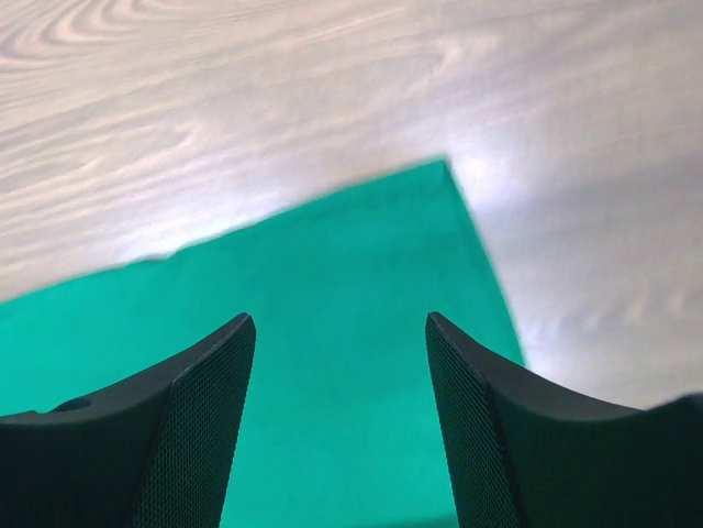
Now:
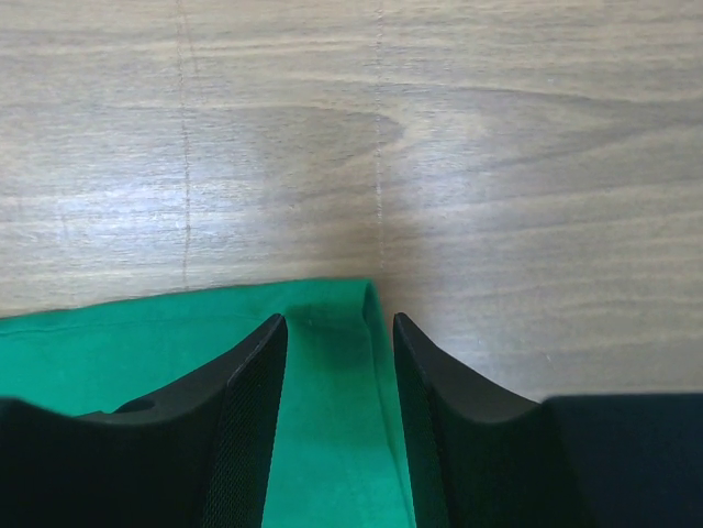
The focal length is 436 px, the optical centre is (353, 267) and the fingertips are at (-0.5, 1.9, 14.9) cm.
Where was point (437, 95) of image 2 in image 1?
[461, 31]
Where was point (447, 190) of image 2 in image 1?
[482, 90]
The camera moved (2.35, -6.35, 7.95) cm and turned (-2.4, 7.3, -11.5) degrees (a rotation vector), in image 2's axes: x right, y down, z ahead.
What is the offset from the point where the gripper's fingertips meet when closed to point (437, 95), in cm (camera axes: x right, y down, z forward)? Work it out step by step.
Same point in image 1: (461, 31)
Lens distortion: small
With the camera's turn undone = (461, 31) rotated by (2.4, -7.3, 11.5) degrees = (452, 35)
Disparity in y = 35 - 95 = -60 px
Pixels from centre = 35 - 267 = -232 px
Depth = (focal length * move down - pixels from centre * move ahead) / disparity = (436 * (-6.35) - (-232) * 7.95) / (-60) = (-2768.6 - (-1844.4)) / (-60) = -924.2 / (-60) = 15.4 cm
Right of the camera = (x - centre x) * depth / focal length = (437 - 353) * 15.4 / 436 = 3.0 cm
Down from the camera = (y - centre y) * depth / focal length = (95 - 267) * 15.4 / 436 = -6.1 cm
From the fingertips = (right, down, depth) - fingertips = (3.0, -6.1, 15.4) - (-0.5, 1.9, 14.9) = (3.5, -8.0, 0.5) cm
If I closed now, would that point be between the fingertips? no
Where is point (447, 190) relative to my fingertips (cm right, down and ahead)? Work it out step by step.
Same point in image 1: (482, 90)
Lens distortion: small
With the camera's turn undone = (482, 90) rotated by (2.4, -7.3, 11.5) degrees = (459, 98)
Disparity in y = 98 - 190 = -92 px
Pixels from centre = 98 - 267 = -169 px
Depth = (focal length * move down - pixels from centre * move ahead) / disparity = (436 * (-6.35) - (-169) * 7.95) / (-92) = (-2768.6 - (-1343.55)) / (-92) = -1425.05 / (-92) = 15.5 cm
Right of the camera = (x - centre x) * depth / focal length = (447 - 353) * 15.5 / 436 = 3.3 cm
Down from the camera = (y - centre y) * depth / focal length = (190 - 267) * 15.5 / 436 = -2.7 cm
From the fingertips = (right, down, depth) - fingertips = (3.3, -2.7, 15.5) - (-0.5, 1.9, 14.9) = (3.8, -4.6, 0.6) cm
If I closed now, would that point be between the fingertips? no
